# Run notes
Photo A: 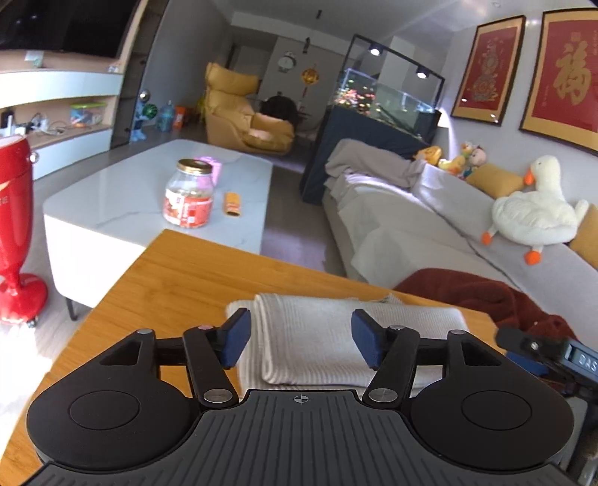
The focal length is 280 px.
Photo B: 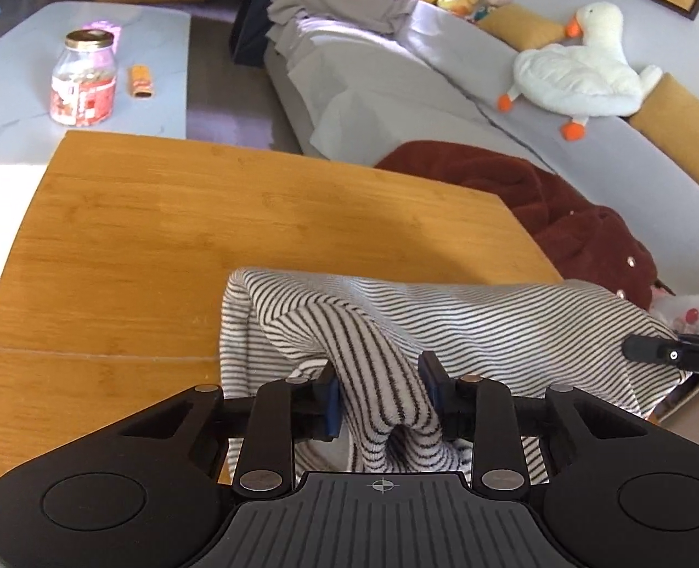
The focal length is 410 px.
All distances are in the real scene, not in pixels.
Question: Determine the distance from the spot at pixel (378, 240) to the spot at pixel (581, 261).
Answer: 33.0cm

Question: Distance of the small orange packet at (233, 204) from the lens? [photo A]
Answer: 79.4cm

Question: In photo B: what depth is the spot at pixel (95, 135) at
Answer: 34.5cm

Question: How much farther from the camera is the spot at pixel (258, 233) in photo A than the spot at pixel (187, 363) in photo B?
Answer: 48.6cm

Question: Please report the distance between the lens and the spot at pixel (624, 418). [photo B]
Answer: 7.4cm

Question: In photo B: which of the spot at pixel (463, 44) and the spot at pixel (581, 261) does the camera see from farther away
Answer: the spot at pixel (463, 44)

